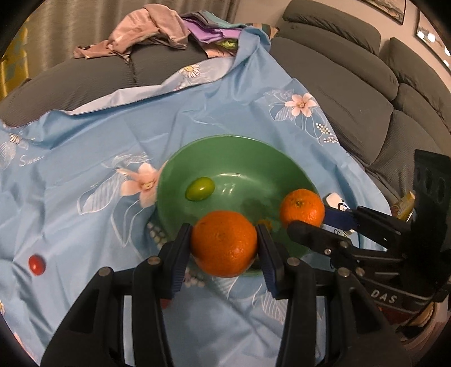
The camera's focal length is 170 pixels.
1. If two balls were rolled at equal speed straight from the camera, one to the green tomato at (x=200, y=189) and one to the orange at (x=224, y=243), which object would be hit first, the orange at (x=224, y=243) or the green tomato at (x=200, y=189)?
the orange
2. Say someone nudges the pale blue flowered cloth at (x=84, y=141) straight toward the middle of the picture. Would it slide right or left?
right
